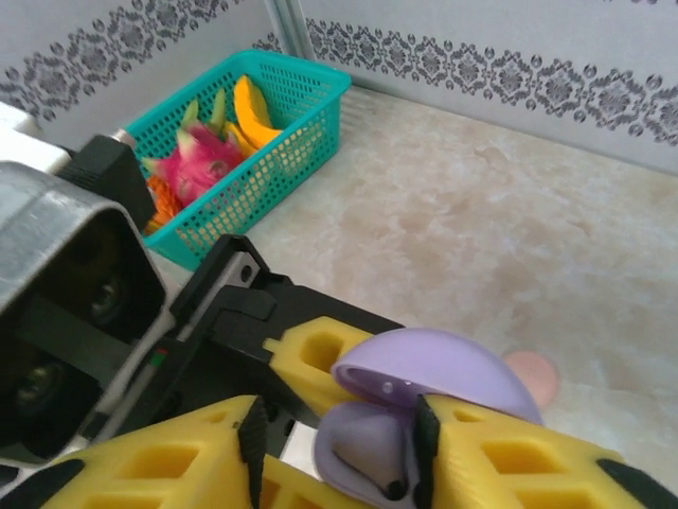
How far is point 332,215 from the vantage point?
0.544m

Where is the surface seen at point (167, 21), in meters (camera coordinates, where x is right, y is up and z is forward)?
(-0.245, 0.338, 0.589)

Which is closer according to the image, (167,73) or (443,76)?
(443,76)

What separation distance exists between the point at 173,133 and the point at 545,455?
684mm

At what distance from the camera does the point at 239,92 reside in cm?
63.7

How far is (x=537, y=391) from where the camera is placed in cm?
33.6

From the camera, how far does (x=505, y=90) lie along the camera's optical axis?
0.527 metres

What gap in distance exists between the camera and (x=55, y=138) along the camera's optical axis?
55.5 cm

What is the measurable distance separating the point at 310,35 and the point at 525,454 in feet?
2.554

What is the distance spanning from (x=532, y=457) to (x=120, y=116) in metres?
0.681

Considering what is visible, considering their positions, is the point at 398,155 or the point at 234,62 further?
the point at 234,62

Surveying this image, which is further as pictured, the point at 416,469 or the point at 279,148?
the point at 279,148

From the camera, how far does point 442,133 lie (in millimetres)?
590

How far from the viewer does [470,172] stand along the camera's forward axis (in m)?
0.529

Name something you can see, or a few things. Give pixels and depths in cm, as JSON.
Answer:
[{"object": "light purple charging case", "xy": [445, 366], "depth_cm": 8.7}, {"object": "pale pink disc", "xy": [530, 373], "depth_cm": 34.4}]

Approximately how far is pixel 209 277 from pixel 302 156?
457 millimetres

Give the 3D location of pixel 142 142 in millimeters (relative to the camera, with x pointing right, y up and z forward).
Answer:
(-295, 174, 620)

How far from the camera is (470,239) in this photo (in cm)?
46.7
